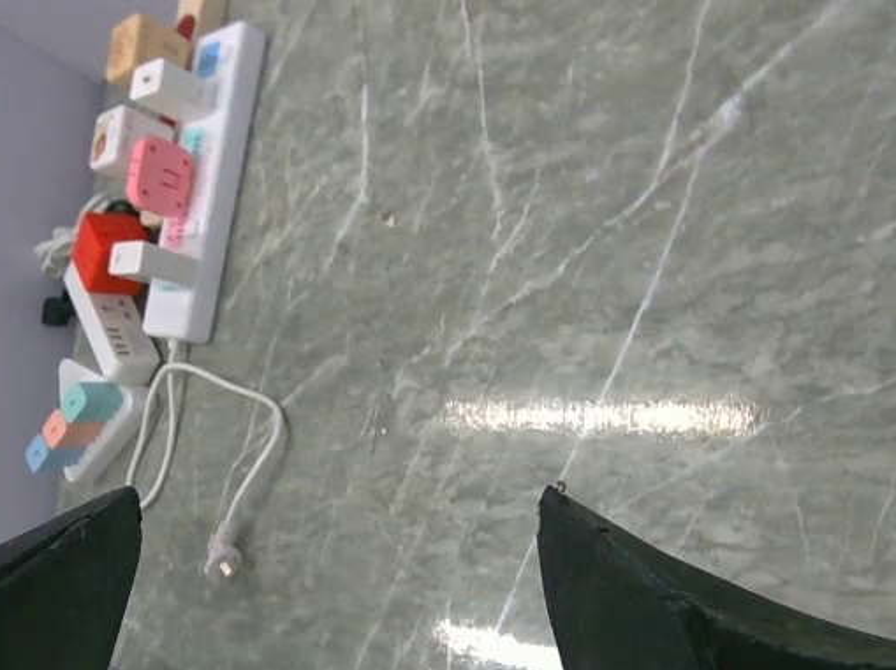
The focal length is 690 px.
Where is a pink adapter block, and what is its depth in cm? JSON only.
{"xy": [161, 171], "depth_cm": 63.4}
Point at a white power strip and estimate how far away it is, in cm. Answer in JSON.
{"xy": [125, 352], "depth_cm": 68.8}
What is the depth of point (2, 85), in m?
0.839
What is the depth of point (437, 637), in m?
0.451
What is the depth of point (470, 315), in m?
0.463
